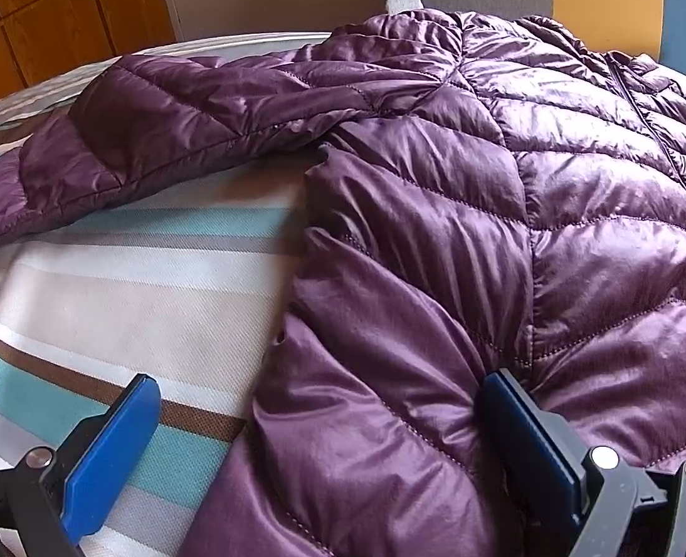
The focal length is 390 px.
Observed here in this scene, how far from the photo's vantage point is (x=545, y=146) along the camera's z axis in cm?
16.6

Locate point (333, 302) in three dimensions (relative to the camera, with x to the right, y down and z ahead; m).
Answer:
(-0.003, 0.007, 0.115)

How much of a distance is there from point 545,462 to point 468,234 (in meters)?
0.080

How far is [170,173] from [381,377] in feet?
0.460

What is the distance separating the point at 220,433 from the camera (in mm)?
108

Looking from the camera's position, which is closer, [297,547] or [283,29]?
[297,547]

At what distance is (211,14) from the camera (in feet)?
3.803

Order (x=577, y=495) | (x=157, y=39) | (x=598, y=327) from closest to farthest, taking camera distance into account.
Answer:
(x=577, y=495), (x=598, y=327), (x=157, y=39)

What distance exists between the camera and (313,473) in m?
0.083

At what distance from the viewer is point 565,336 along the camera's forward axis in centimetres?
10.5

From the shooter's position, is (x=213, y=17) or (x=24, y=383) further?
(x=213, y=17)

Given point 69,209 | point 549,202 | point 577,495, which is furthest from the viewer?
point 69,209

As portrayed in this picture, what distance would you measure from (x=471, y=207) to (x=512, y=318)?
5.1 centimetres

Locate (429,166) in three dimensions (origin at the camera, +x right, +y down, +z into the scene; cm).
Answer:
(3.6, -4.6, 15.2)

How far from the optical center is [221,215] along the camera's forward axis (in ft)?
0.557

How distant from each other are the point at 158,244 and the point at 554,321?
0.164 metres

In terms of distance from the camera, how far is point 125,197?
174mm

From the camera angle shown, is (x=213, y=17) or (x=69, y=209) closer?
(x=69, y=209)

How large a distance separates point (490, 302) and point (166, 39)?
1.632 metres

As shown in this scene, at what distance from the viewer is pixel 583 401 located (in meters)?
0.091

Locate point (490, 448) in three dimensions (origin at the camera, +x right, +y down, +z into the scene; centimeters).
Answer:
(4.1, 4.6, 9.3)

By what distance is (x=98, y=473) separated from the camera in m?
0.067

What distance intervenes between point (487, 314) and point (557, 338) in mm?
25
